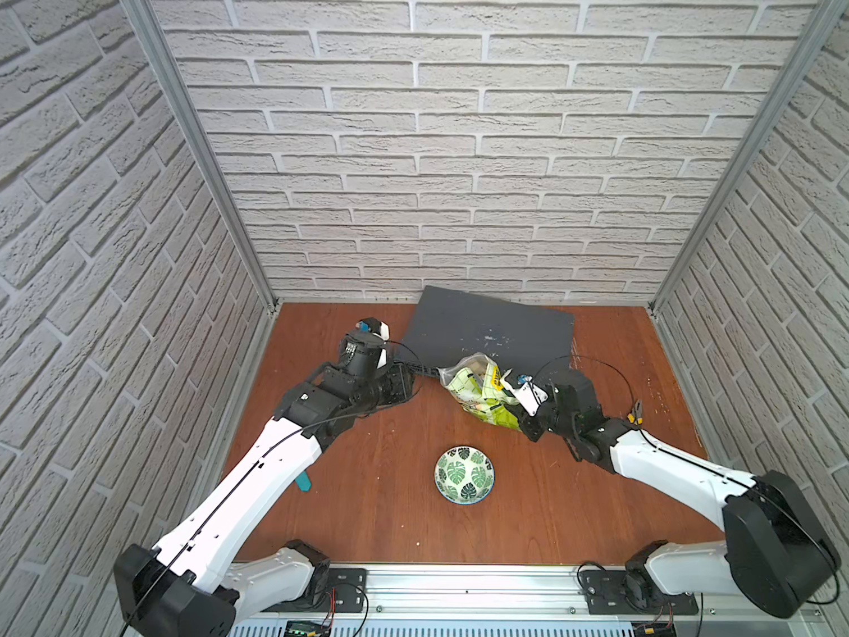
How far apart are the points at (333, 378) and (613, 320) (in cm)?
92.0
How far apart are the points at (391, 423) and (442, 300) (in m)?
0.409
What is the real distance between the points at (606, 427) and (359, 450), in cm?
54.8
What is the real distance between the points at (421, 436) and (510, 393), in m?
0.285
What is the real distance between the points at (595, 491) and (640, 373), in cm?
36.7
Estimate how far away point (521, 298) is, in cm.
126.6
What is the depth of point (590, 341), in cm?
114.9
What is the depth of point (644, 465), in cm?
56.7
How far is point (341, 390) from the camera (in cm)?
55.6
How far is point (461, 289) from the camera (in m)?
1.229
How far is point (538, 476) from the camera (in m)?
0.900
